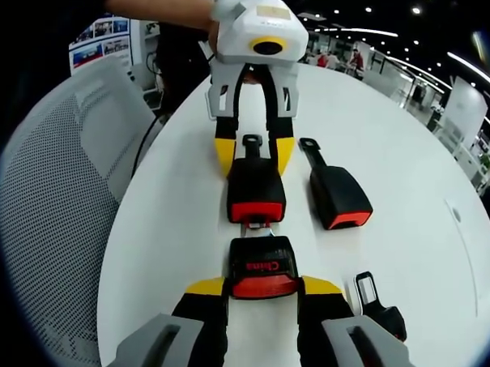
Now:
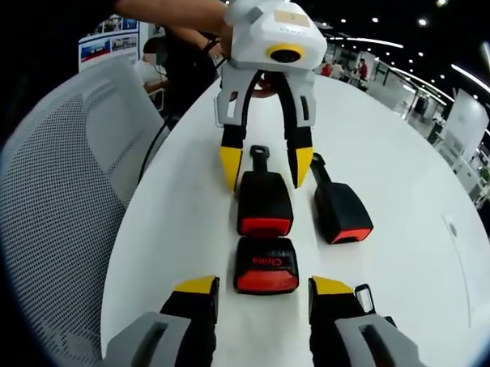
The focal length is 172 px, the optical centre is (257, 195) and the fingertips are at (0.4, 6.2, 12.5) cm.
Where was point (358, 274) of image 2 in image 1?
[357, 260]
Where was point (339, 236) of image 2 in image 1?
[337, 220]
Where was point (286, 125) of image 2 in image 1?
[268, 116]
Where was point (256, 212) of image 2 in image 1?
[248, 197]
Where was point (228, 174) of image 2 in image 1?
[223, 164]
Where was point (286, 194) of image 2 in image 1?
[278, 178]
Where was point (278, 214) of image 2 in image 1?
[270, 198]
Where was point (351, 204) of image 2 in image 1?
[349, 187]
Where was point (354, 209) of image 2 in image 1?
[351, 192]
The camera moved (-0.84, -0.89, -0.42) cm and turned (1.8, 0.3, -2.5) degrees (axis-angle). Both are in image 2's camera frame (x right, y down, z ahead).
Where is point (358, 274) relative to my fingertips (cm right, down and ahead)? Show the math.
Same point in image 1: (357, 260)
Lens distortion: too large to triangulate
Estimated depth ≈ 14.9 cm
Right of the camera ≈ 10.8 cm
Down from the camera ≈ 8.5 cm
Offset = (right, down, depth) - fingertips = (10.8, 8.5, 14.9) - (0.4, 6.2, 12.5) = (10.4, 2.3, 2.4) cm
Between the fingers? no
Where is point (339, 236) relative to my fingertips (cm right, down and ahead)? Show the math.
Same point in image 1: (337, 220)
Lens distortion: small
Without the rotation = (337, 220) rotated by (-1.8, -0.3, 2.5) degrees = (335, 229)
Disparity in y = 229 - 236 = -7 px, too small to triangulate
Estimated depth ≈ 15.6 cm
Right of the camera ≈ 8.3 cm
Down from the camera ≈ 4.1 cm
Offset = (right, down, depth) - fingertips = (8.3, 4.1, 15.6) - (0.4, 6.2, 12.5) = (7.9, -2.1, 3.1) cm
Between the fingers? no
